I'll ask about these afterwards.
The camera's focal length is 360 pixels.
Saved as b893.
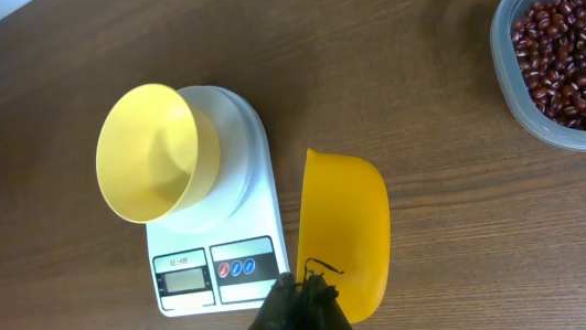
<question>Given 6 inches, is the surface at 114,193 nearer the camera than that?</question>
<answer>No</answer>
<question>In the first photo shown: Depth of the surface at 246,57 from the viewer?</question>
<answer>14.9 inches</answer>
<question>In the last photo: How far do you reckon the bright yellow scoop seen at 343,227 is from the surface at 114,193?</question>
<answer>11.0 inches</answer>
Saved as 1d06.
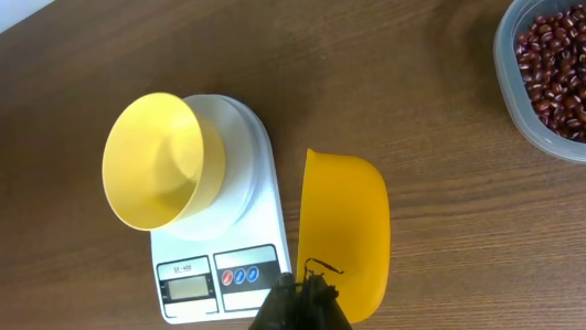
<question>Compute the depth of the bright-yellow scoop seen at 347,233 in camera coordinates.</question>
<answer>4.4 inches</answer>
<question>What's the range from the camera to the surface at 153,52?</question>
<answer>17.8 inches</answer>
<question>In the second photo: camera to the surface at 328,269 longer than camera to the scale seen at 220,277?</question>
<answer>No</answer>
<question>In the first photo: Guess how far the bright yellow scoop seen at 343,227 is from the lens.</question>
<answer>4.4 inches</answer>
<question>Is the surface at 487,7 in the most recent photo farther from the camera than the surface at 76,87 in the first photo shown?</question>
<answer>No</answer>
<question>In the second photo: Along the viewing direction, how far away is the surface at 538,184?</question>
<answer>10.1 inches</answer>
